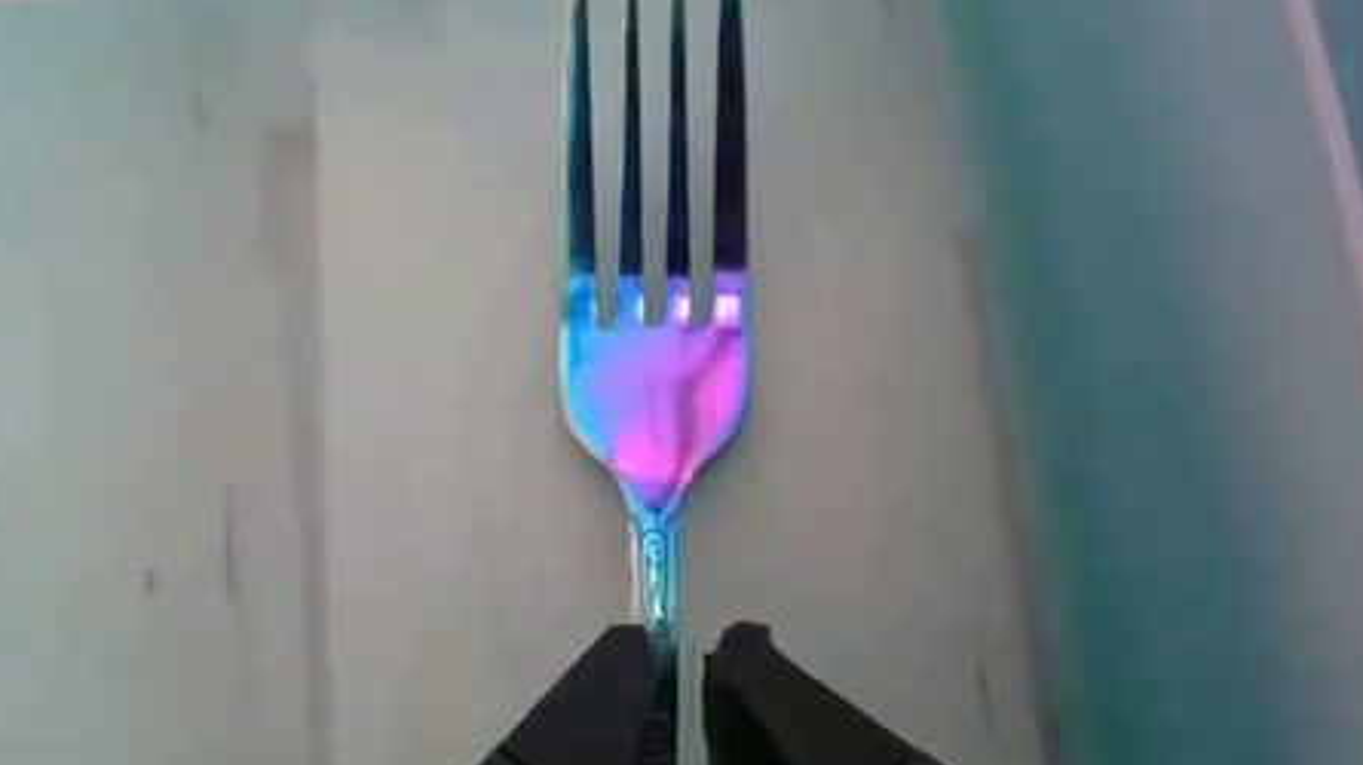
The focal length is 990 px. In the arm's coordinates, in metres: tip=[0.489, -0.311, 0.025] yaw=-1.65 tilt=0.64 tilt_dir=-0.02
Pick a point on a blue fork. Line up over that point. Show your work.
Blue fork: pixel (650, 344)
Going straight down, the gripper lands at: (670, 678)
Gap right in the picture ≈ -0.002 m
Gap up in the picture ≈ 0.041 m
Picture right, in the arm's axes = (cos(yaw), sin(yaw)) = (cos(-1.65), sin(-1.65)) = (-0.079, -0.997)
Picture up, in the arm's axes = (-sin(yaw), cos(yaw)) = (0.997, -0.079)
Move = gap right × picture right + gap up × picture up = -0.002 × (-0.079, -0.997) + 0.041 × (0.997, -0.079) = (0.041, -0.001) m
Target = tip + move = (0.489, -0.311) + (0.041, -0.001) = (0.530, -0.312) m
Distance to move = √(0.041² + (-0.001)²) = 0.041 m
Lined up before moving (within 0.02 m)? 0.041 ≥ 0.02, so no
